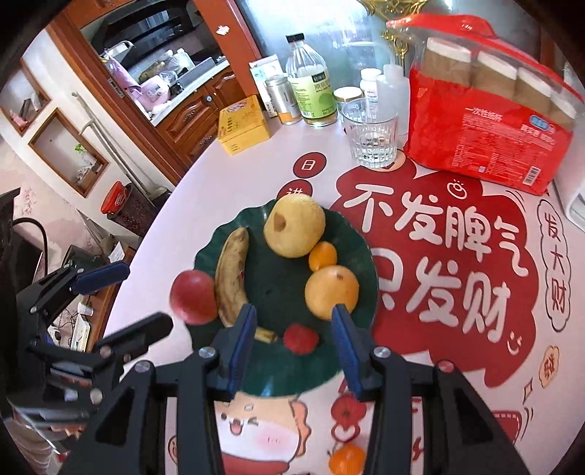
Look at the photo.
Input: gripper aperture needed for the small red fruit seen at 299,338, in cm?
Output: 3.4 centimetres
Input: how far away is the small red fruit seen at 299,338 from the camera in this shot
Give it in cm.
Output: 20.4 centimetres
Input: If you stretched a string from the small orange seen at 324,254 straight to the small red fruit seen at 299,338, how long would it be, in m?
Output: 0.092 metres
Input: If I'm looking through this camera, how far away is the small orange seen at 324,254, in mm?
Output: 238 millimetres
